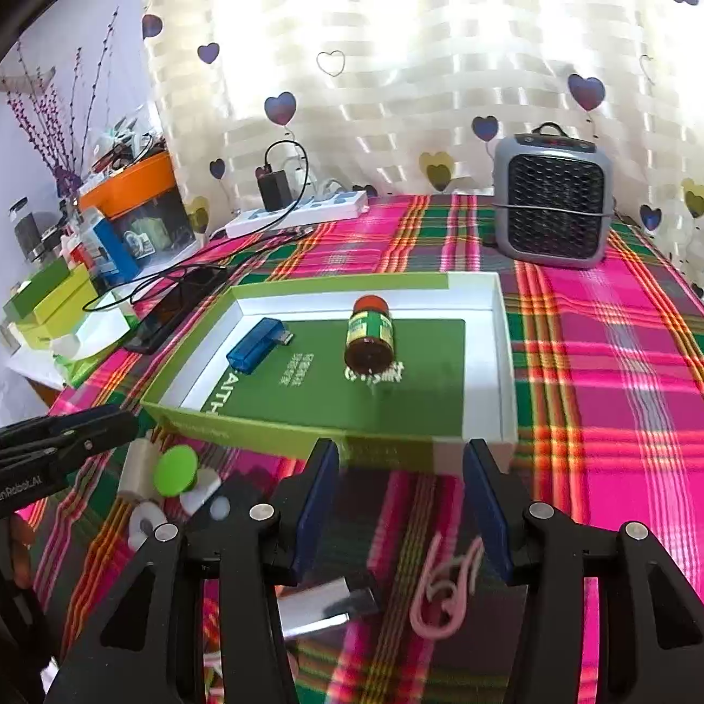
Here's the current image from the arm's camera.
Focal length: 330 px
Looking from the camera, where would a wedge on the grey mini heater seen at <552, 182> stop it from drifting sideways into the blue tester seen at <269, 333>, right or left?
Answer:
Left
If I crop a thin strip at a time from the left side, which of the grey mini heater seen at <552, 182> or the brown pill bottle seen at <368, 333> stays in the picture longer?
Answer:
The grey mini heater
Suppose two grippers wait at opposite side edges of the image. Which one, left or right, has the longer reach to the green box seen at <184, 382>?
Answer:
Right
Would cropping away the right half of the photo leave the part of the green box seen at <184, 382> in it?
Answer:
Yes
